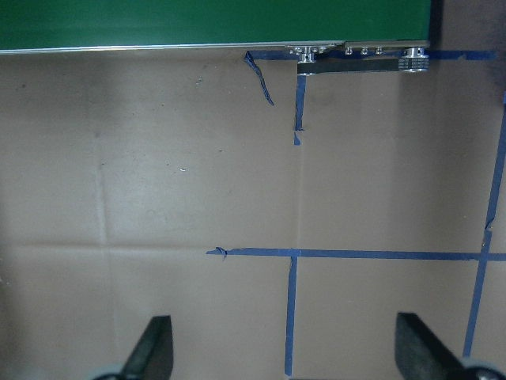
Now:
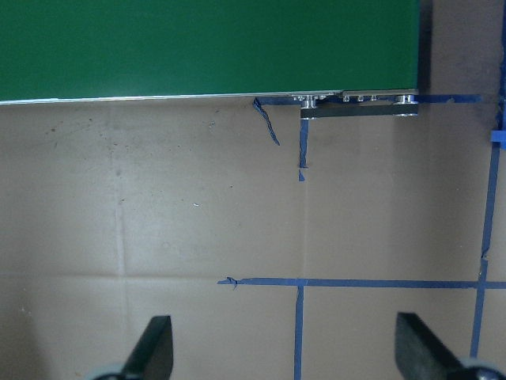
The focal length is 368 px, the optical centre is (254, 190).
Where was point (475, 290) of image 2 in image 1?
[477, 262]
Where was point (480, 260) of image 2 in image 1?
[484, 230]
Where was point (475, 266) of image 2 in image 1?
[478, 237]
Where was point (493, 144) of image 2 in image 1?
[504, 106]
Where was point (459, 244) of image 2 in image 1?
[463, 214]
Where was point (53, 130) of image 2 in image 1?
[23, 86]
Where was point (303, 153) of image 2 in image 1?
[299, 115]
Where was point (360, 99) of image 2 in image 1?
[364, 52]
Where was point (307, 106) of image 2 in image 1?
[304, 60]
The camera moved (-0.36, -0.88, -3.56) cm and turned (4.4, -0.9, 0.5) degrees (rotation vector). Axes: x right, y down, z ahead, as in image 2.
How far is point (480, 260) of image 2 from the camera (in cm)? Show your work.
Same point in image 1: (484, 230)
Lens distortion: small
Without the rotation = (484, 230) rotated by (-4.4, 0.9, -0.5) degrees = (495, 257)
Parallax in x = 495 - 480 = 15 px
Pixels from centre = 495 - 254 = 241 px
Depth = (focal length * move right - pixels from centre * move ahead) / parallax = (368 * (-0.36) - 241 * (-3.56)) / 15 = (-132.48 - (-857.96)) / 15 = 725.48 / 15 = 48.4 cm
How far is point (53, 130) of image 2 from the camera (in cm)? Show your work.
Same point in image 1: (23, 86)
Lens distortion: small
Without the rotation = (23, 86) rotated by (-4.4, 0.9, -0.5) degrees = (34, 119)
Parallax in x = 34 - 53 = -19 px
Pixels from centre = 34 - 254 = -220 px
Depth = (focal length * move right - pixels from centre * move ahead) / parallax = (368 * (-0.36) - (-220) * (-3.56)) / (-19) = (-132.48 - 783.2) / (-19) = -915.68 / (-19) = 48.2 cm
